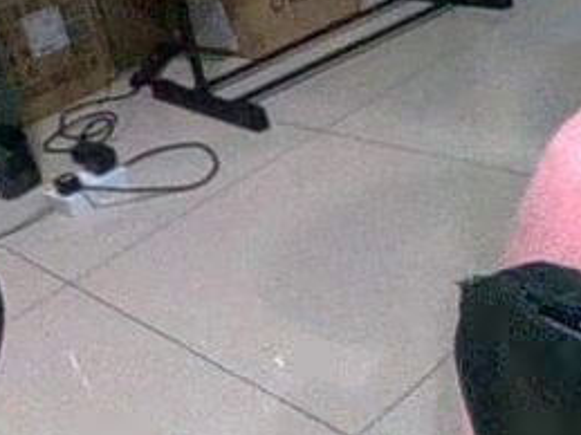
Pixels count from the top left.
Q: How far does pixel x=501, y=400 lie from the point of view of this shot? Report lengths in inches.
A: 3.6
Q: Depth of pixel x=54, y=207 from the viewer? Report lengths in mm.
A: 1531
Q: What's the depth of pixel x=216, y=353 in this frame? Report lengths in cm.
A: 111.4
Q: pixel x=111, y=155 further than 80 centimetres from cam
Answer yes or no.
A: Yes.
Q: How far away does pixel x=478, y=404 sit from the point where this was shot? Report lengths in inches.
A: 4.1
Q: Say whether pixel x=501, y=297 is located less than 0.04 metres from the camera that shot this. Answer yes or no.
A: No.
